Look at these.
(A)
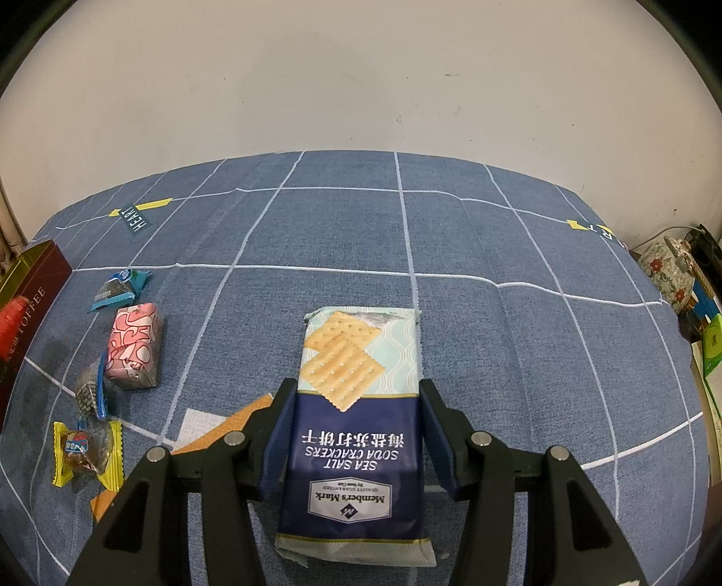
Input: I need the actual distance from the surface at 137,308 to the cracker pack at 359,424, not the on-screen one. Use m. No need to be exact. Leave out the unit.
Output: 0.15
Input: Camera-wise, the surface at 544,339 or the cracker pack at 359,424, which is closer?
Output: cracker pack at 359,424
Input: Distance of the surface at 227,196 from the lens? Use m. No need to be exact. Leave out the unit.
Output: 0.26
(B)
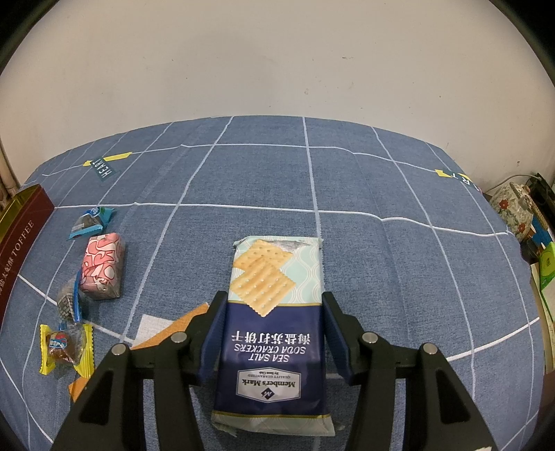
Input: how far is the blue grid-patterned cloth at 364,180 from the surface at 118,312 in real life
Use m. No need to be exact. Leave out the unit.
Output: 0.26
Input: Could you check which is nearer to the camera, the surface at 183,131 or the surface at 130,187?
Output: surface at 130,187
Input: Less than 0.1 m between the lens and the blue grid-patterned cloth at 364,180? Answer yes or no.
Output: no
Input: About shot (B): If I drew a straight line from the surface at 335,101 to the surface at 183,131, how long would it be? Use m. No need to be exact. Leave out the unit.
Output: 0.27
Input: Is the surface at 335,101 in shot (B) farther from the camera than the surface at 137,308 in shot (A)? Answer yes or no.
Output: yes
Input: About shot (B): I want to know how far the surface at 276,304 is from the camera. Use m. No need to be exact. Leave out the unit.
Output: 0.11
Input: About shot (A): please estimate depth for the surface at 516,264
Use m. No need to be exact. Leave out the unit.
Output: 0.19
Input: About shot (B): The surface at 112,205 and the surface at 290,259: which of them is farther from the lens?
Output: surface at 112,205
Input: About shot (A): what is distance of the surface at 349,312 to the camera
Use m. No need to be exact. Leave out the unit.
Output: 0.14
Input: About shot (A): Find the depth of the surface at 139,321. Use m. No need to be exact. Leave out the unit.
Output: 0.12
